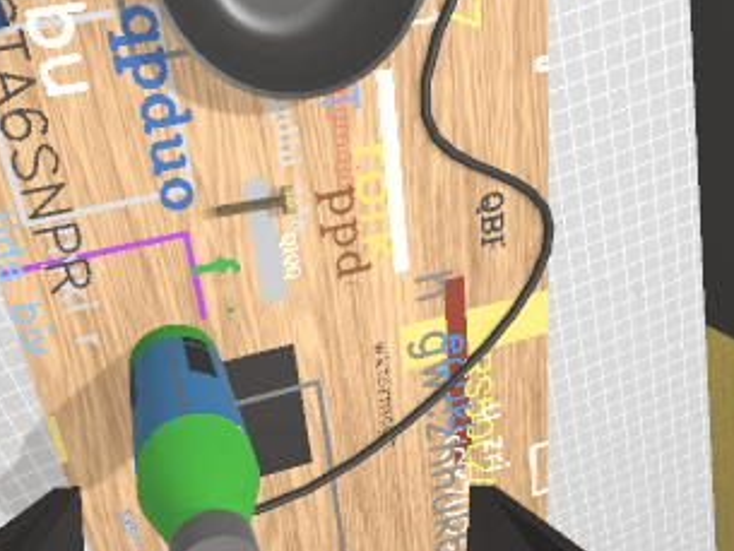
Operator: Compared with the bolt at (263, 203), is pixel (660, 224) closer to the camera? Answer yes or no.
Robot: No.
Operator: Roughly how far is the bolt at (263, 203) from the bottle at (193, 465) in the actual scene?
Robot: 0.135 m.
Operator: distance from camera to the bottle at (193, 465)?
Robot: 0.237 m.
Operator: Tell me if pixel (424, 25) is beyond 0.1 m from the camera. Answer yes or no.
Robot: Yes.
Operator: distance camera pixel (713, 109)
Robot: 0.744 m.
